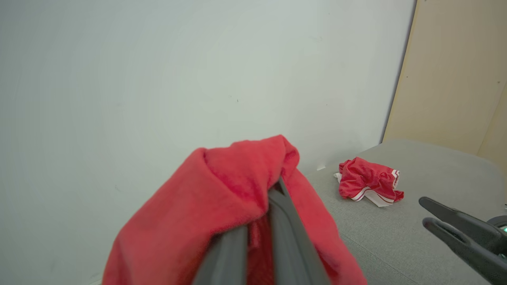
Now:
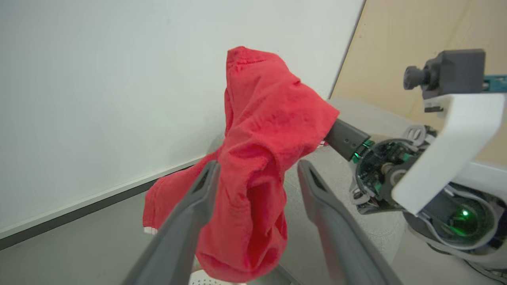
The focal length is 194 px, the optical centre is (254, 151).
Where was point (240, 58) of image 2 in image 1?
moved
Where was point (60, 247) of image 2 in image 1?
out of view
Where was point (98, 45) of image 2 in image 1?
[189, 120]
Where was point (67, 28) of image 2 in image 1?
[168, 111]
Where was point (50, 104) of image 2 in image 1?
[152, 169]
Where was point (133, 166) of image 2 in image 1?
hidden
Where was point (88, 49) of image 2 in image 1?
[181, 124]
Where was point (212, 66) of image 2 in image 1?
[272, 122]
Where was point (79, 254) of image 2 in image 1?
out of view
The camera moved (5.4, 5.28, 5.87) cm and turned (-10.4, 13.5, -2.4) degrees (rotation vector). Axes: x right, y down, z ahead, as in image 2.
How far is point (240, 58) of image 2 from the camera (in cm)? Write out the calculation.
In image 1: it moved, so can't triangulate
Depth ≈ 18.9 cm
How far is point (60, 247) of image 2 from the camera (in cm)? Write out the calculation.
In image 1: out of view, so can't triangulate
Depth ≈ 54.4 cm
